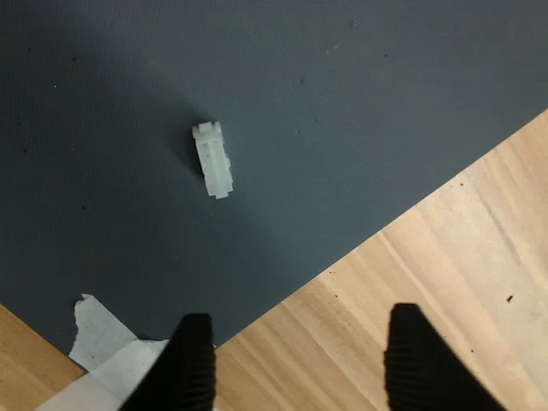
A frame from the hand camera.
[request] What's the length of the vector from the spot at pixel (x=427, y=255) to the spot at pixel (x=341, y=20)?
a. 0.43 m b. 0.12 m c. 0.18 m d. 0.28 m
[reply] b.
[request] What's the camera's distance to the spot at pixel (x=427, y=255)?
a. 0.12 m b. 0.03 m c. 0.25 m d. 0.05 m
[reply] c.
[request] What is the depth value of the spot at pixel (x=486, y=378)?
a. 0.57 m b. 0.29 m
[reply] b.
